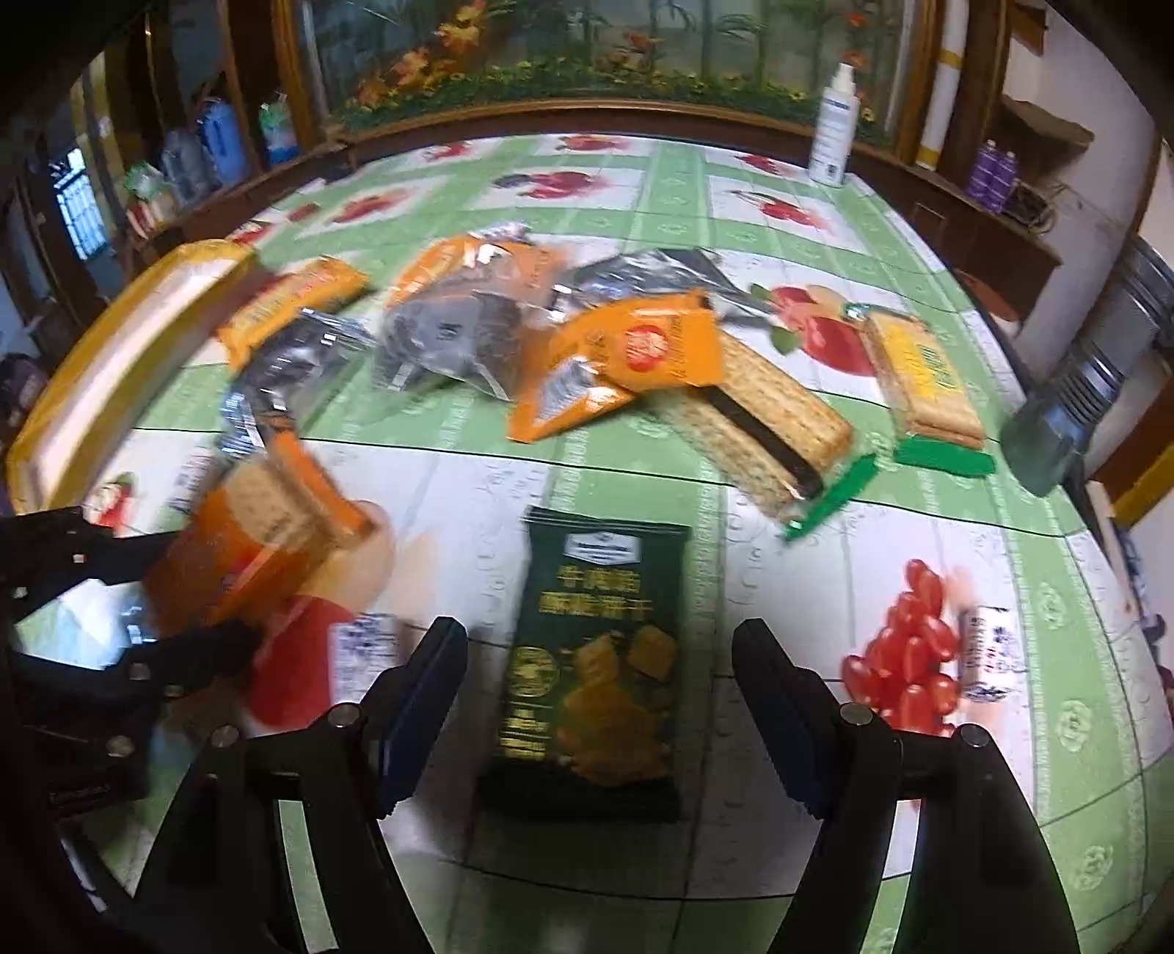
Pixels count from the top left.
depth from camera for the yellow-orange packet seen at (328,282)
213 mm
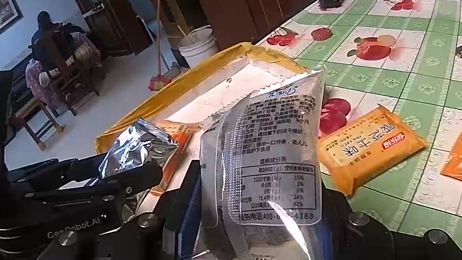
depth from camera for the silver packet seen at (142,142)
215 mm
